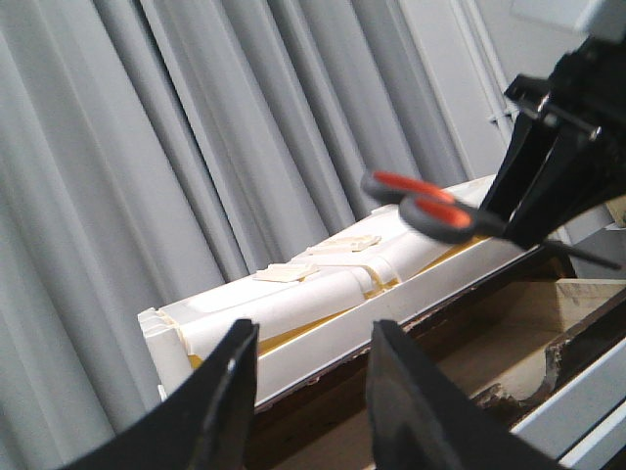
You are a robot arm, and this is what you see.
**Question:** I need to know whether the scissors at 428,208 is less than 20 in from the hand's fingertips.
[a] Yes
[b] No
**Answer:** [a]

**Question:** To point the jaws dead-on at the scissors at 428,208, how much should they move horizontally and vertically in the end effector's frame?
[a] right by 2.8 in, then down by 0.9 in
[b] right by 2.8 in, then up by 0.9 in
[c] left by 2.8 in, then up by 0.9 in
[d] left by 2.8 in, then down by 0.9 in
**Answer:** [a]

